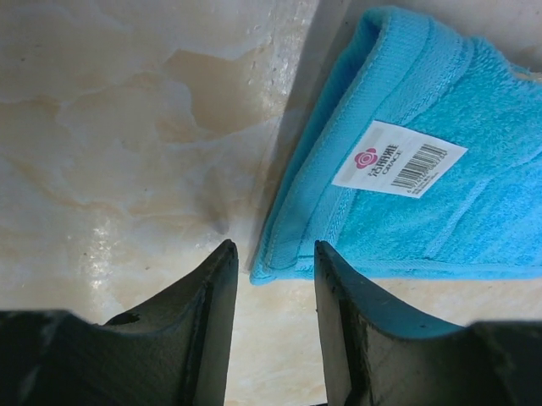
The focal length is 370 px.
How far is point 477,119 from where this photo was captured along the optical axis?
13.5cm

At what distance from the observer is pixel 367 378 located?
2.50 inches

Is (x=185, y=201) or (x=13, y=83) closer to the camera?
(x=13, y=83)

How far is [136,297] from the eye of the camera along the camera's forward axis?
163 millimetres

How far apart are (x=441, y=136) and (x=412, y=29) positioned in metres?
0.047

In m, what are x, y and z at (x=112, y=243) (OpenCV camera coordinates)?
(-0.061, 0.015, 0.140)

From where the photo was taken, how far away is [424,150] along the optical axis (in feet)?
0.460

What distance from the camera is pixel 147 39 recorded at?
0.330 ft

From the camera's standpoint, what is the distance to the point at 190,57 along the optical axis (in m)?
0.107

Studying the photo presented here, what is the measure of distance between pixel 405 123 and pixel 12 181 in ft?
0.428

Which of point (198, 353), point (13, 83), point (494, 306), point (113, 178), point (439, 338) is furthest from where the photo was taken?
point (494, 306)

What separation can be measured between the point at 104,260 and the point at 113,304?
0.027 m

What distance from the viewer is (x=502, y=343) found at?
0.106 feet

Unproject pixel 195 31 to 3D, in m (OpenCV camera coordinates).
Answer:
(-0.021, -0.048, 0.103)

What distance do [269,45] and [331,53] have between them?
0.85 inches

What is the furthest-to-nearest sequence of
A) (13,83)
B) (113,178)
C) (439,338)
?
(113,178) > (13,83) > (439,338)

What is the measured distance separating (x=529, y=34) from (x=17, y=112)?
0.178m

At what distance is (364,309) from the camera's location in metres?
0.080

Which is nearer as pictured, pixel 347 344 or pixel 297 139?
pixel 347 344

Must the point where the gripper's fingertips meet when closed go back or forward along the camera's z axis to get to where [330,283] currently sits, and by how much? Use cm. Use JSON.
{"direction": "back", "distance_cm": 4.6}

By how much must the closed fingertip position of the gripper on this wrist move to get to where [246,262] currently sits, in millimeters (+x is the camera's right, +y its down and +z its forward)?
(-13, 8, 20)

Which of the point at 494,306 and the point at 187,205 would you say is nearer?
the point at 187,205

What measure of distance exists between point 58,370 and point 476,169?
17.0 centimetres

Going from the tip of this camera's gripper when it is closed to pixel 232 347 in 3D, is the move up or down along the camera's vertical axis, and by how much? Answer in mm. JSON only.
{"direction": "down", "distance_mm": 64}

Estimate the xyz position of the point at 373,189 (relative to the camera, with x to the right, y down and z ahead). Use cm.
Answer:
(4.2, -0.5, 15.2)

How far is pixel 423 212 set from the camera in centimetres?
17.2

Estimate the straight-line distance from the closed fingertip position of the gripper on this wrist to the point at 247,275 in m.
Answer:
0.033
